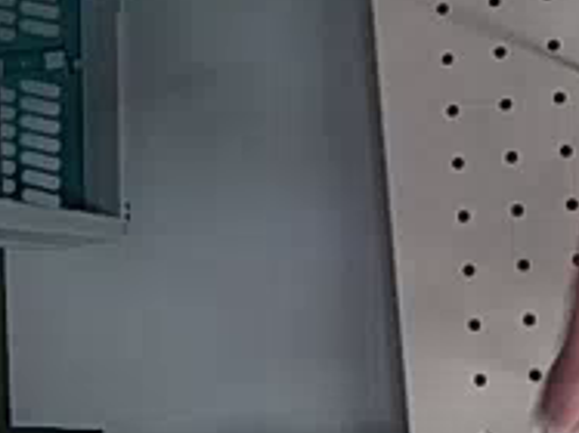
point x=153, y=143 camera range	44.2 cm.
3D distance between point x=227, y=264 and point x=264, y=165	6.4 cm.
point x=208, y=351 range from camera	42.4 cm.
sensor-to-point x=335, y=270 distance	40.1 cm.
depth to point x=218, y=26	43.1 cm.
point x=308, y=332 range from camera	40.5 cm.
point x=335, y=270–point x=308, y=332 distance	4.0 cm.
